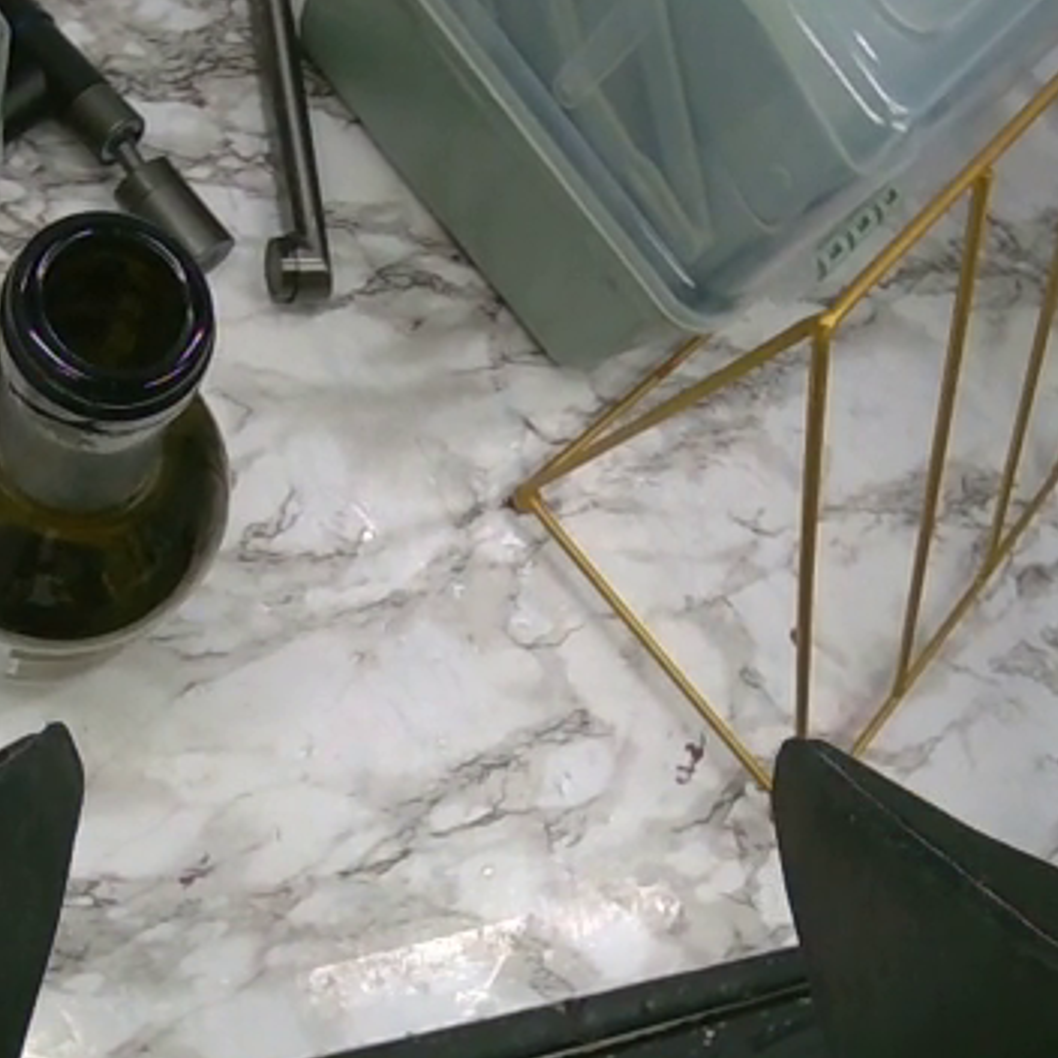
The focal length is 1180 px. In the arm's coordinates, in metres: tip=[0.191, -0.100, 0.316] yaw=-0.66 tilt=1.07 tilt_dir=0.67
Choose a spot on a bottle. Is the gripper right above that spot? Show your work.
Bottle: at (52, 455)
Spot straight below the gripper: (122, 779)
Error right in the picture ≈ -0.043 m
Error up in the picture ≈ 0.047 m
Picture right, in the arm's axes = (cos(yaw), sin(yaw)) = (cos(-0.66), sin(-0.66)) = (0.790, -0.613)
Picture up, in the arm's axes = (-sin(yaw), cos(yaw)) = (0.613, 0.790)
Move = error right × picture right + error up × picture up = -0.043 × (0.790, -0.613) + 0.047 × (0.613, 0.790) = (-0.005, 0.063) m
Goal = tip + move = (0.191, -0.100) + (-0.005, 0.063) = (0.186, -0.037) m
Distance to move = √((-0.005)² + 0.063²) = 0.063 m
Lined up (within 0.02 m)? 0.063 ≥ 0.02, so no
